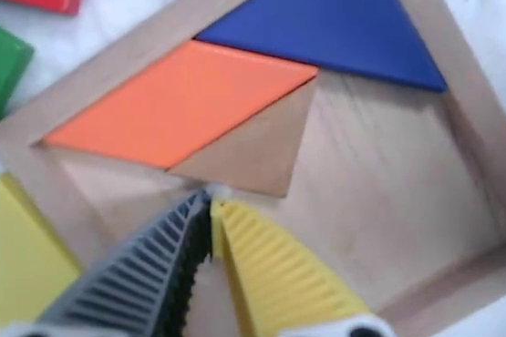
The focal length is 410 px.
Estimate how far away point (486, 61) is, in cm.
11.9
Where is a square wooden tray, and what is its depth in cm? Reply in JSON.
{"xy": [398, 212], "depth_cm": 12.5}
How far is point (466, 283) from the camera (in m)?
0.125
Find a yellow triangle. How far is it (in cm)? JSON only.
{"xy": [25, 260], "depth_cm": 11.6}
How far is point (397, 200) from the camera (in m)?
0.124
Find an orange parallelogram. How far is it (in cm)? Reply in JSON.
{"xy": [180, 106], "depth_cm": 11.1}
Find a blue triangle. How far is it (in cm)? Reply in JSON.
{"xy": [335, 12], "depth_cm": 10.7}
